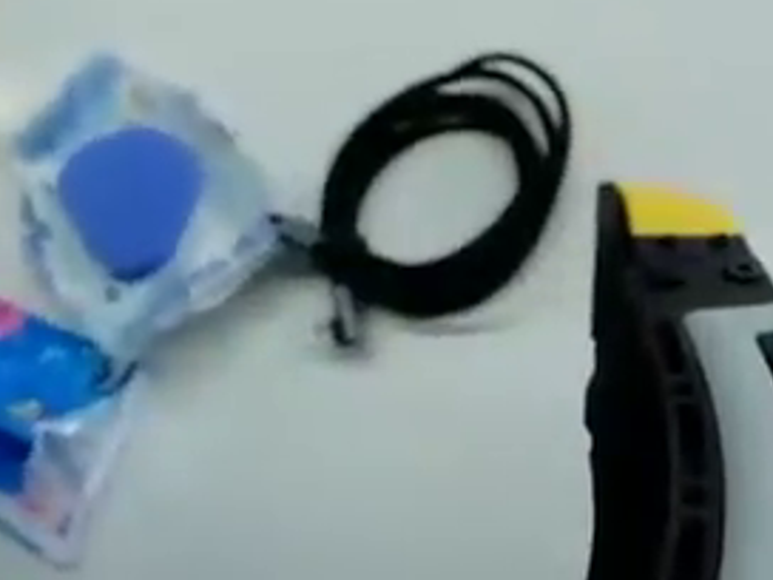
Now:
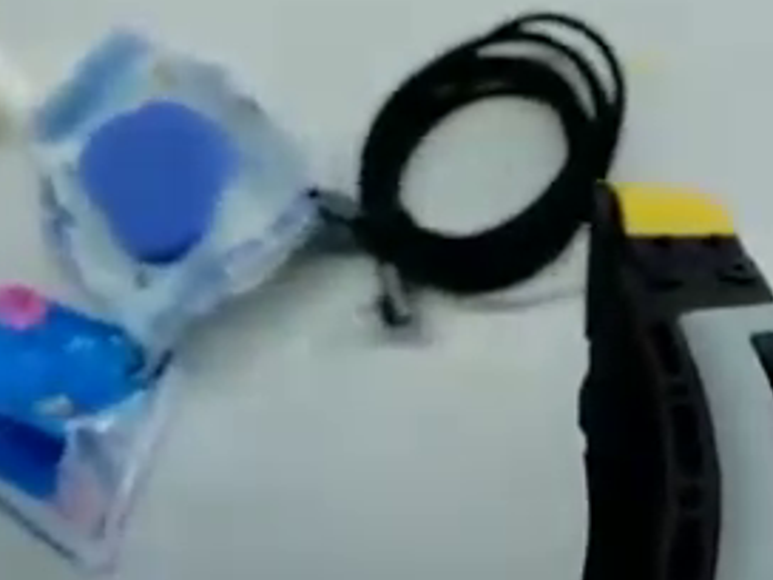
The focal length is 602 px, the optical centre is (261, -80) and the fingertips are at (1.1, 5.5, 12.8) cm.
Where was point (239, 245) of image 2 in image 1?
[205, 265]
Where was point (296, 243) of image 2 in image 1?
[257, 265]
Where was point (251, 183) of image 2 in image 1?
[219, 206]
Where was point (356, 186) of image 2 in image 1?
[318, 212]
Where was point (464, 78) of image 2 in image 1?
[423, 114]
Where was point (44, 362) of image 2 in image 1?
[17, 370]
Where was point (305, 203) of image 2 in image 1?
[267, 227]
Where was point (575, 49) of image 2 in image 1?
[530, 88]
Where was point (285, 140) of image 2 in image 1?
[252, 167]
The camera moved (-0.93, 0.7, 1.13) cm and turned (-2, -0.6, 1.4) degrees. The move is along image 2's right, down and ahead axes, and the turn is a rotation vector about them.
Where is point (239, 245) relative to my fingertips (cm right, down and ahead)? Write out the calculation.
In image 1: (205, 265)
Lens distortion: too large to triangulate
Depth ≈ 21.5 cm
Right of the camera ≈ -0.9 cm
Down from the camera ≈ 12.9 cm
Offset = (right, down, depth) - fingertips = (-0.9, 12.9, 21.5) - (1.1, 5.5, 12.8) = (-2.0, 7.4, 8.7) cm
Between the fingers? no
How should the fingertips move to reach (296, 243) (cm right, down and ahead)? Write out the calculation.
In image 1: (257, 265)
Lens distortion: too large to triangulate
Depth ≈ 19.9 cm
Right of the camera ≈ 1.3 cm
Down from the camera ≈ 11.9 cm
Offset = (right, down, depth) - fingertips = (1.3, 11.9, 19.9) - (1.1, 5.5, 12.8) = (0.2, 6.4, 7.1) cm
Between the fingers? no
